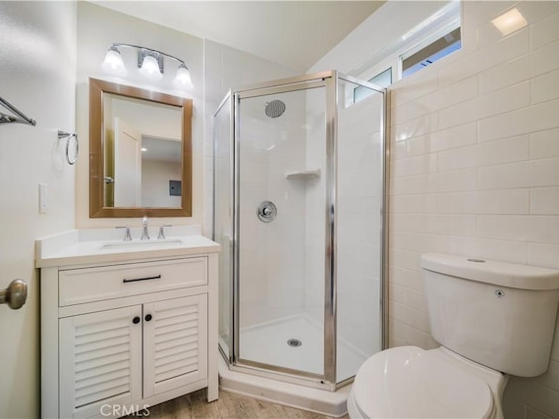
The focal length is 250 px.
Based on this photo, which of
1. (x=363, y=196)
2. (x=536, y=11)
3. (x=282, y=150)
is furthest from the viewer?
(x=282, y=150)

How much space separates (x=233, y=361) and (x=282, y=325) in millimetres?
620

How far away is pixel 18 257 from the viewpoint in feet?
2.62

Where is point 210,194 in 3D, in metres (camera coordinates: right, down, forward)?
(-0.52, -0.11, 1.84)

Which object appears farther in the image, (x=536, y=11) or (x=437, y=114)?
(x=437, y=114)

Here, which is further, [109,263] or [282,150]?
[282,150]

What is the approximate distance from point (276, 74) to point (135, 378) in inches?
88.5

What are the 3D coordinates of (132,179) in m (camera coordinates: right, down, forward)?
(-0.97, -0.20, 1.58)

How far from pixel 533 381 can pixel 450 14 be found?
170cm

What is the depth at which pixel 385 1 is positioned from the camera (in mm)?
1523

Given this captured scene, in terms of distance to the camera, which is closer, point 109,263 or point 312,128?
point 109,263

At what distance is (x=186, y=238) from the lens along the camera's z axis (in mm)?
1634

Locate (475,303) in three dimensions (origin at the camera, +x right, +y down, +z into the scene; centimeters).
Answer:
(77, 37, 100)

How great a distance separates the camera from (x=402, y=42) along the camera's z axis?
153 centimetres

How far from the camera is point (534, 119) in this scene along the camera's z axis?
0.98 metres

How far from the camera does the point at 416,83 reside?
1.40 metres

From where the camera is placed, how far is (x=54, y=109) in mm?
1120

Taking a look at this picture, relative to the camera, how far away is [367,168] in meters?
1.62

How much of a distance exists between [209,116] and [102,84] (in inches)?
26.3

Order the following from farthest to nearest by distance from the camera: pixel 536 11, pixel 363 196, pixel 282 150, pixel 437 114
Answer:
1. pixel 282 150
2. pixel 363 196
3. pixel 437 114
4. pixel 536 11

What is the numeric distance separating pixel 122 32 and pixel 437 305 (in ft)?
7.73

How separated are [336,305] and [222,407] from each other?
802 millimetres

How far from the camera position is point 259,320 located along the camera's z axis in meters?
1.96
